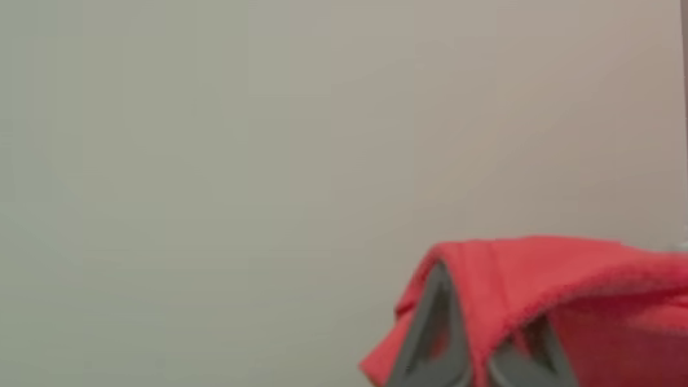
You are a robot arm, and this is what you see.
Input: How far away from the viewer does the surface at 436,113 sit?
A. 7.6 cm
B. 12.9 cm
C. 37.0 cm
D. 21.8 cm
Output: C. 37.0 cm
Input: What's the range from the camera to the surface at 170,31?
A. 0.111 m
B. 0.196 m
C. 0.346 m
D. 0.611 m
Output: C. 0.346 m
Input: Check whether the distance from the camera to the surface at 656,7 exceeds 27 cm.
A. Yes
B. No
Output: A. Yes
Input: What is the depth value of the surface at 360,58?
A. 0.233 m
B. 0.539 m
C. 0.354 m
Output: C. 0.354 m
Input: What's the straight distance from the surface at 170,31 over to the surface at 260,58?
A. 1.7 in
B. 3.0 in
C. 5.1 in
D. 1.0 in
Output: A. 1.7 in
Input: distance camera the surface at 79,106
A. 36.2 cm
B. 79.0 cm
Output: A. 36.2 cm
